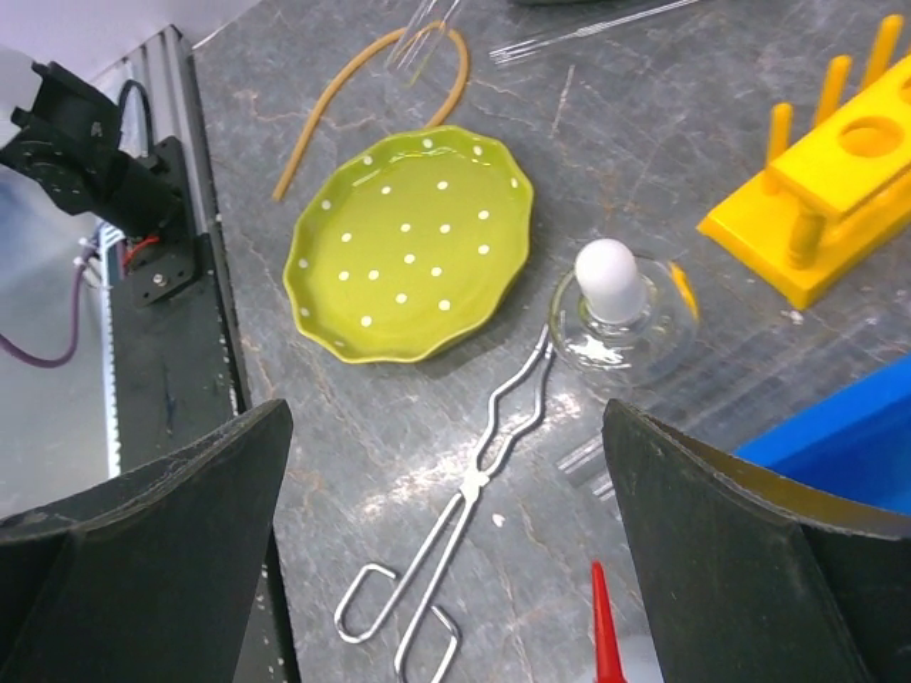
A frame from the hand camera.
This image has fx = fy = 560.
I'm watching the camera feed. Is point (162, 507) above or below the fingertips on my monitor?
below
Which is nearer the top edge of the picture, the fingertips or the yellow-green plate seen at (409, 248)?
the yellow-green plate seen at (409, 248)
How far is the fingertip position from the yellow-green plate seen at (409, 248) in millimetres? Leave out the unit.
279
